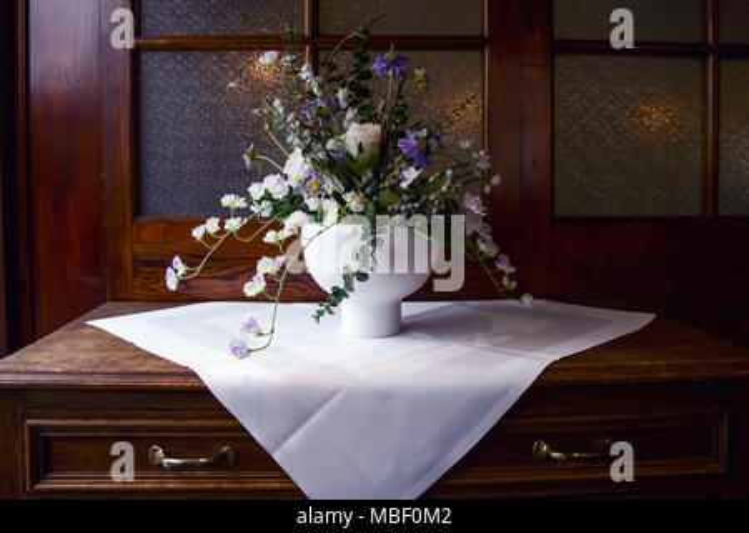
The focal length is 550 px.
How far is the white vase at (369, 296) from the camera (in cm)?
98.2
